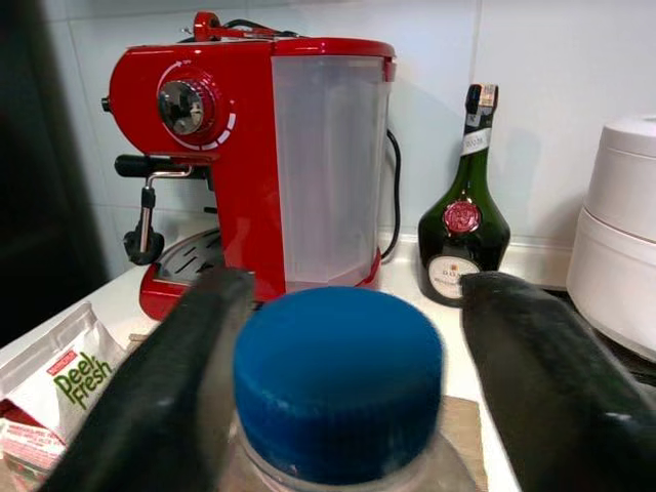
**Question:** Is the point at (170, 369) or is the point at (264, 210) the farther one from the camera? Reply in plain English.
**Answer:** When the point at (170, 369) and the point at (264, 210) are compared by camera distance, the farther is the point at (264, 210).

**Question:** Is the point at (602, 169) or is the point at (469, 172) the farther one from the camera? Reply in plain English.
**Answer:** When the point at (602, 169) and the point at (469, 172) are compared by camera distance, the farther is the point at (469, 172).

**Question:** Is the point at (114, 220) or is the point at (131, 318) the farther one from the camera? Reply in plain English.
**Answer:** When the point at (114, 220) and the point at (131, 318) are compared by camera distance, the farther is the point at (114, 220).

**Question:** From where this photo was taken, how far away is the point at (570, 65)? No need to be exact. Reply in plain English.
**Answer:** The depth of the point at (570, 65) is 463 mm.

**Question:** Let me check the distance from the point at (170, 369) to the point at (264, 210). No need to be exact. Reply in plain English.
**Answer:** The distance from the point at (170, 369) to the point at (264, 210) is 323 mm.

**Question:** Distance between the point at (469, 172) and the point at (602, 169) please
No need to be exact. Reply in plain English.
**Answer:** Taking depth into account, the point at (469, 172) and the point at (602, 169) are 130 mm apart.

